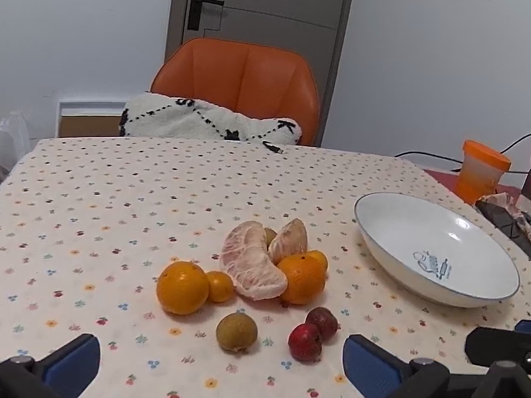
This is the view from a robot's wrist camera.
If you kept only the pixel columns with index below width / 2, would the large orange seen at <182, 287> still be visible?
Answer: yes
If you faced the camera, which of your ears, left or right, would be nearer to the large orange seen at <182, 287>?
Answer: right
